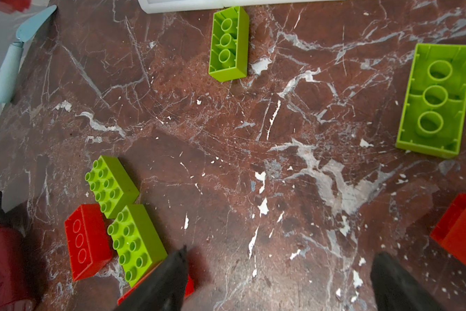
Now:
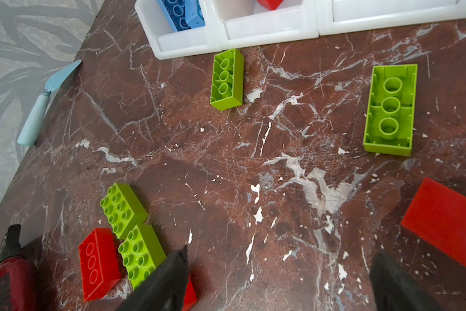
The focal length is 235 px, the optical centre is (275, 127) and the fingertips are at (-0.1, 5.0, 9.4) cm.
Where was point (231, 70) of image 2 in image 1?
[234, 34]
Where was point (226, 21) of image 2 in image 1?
out of view
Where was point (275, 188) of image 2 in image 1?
[283, 178]
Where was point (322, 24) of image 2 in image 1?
out of view
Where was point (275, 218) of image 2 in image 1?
[282, 212]
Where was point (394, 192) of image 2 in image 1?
[424, 197]
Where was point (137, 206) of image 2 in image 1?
[126, 184]
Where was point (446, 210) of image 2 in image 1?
out of view
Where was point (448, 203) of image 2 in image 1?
out of view
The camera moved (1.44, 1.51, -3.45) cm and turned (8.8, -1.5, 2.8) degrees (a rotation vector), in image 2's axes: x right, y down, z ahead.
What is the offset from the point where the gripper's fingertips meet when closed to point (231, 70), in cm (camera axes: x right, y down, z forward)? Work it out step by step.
Same point in image 1: (234, 34)
Lens distortion: small
Without the rotation = (234, 34) rotated by (-8.8, 1.5, -2.8) degrees = (239, 76)
Parallax in x = 239 - 231 = 8 px, too small to triangulate
Depth by eye: about 28.0 cm
Right of the camera: about -5.3 cm
Down from the camera: about -6.3 cm
From the fingertips = (right, down, depth) - fingertips = (-5.3, -6.3, 28.0) - (-0.1, 5.0, 9.4) = (-5.2, -11.3, 18.6) cm
Between the fingers? no
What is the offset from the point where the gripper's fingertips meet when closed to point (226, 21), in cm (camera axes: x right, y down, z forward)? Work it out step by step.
Same point in image 1: out of view, so can't triangulate
Depth by eye: about 26.2 cm
Right of the camera: about -5.5 cm
Down from the camera: about -11.0 cm
From the fingertips = (right, down, depth) - fingertips = (-5.5, -11.0, 26.2) - (-0.1, 5.0, 9.4) = (-5.4, -16.0, 16.8) cm
Between the fingers? no
